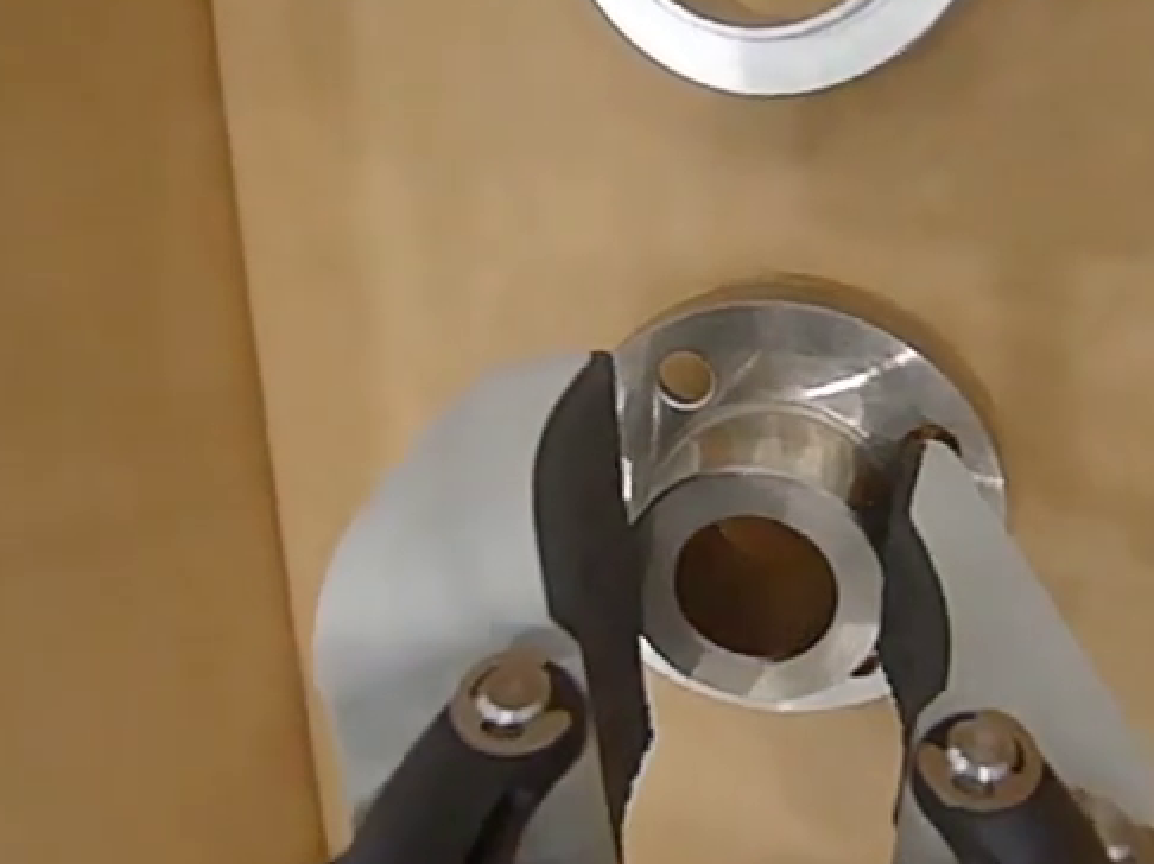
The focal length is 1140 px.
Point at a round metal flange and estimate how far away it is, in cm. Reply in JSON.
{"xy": [768, 423], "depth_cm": 12.7}
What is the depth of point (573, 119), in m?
0.14
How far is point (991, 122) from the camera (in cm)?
12.5
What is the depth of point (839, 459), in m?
0.12
